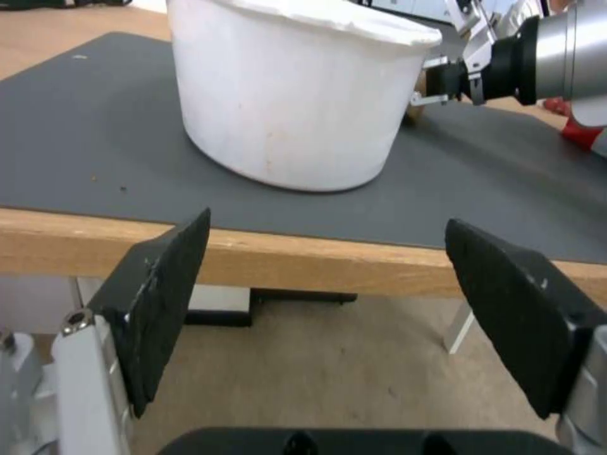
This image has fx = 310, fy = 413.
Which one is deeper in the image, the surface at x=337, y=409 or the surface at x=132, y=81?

surface at x=337, y=409

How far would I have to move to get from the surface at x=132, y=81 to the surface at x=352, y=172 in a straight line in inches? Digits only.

10.5

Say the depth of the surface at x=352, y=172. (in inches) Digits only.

9.5

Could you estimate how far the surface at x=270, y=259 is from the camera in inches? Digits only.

7.9

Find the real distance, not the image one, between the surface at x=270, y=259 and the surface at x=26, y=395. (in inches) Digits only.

5.4

